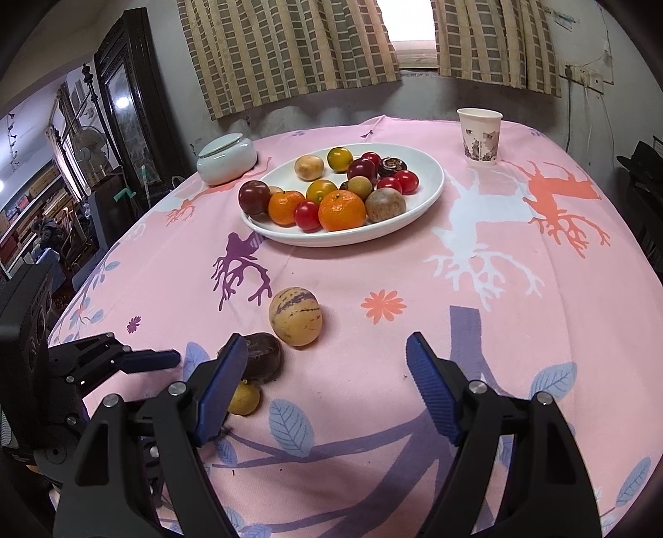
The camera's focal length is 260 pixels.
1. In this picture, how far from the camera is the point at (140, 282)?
29.8 centimetres
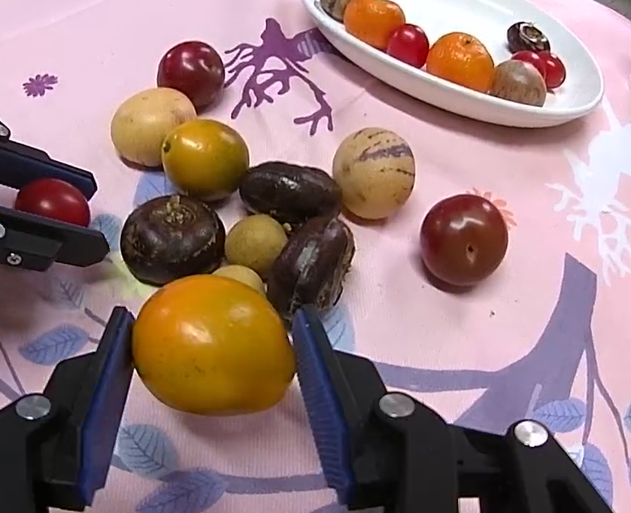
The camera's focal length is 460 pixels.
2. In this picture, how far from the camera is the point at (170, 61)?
23.5 centimetres
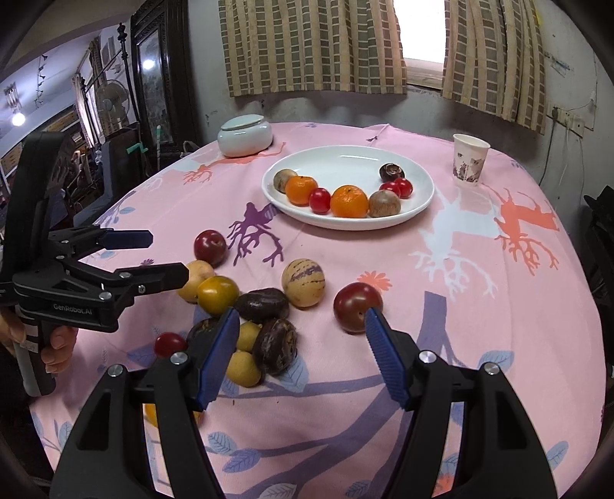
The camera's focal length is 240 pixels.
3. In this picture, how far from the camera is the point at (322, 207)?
28.8 centimetres
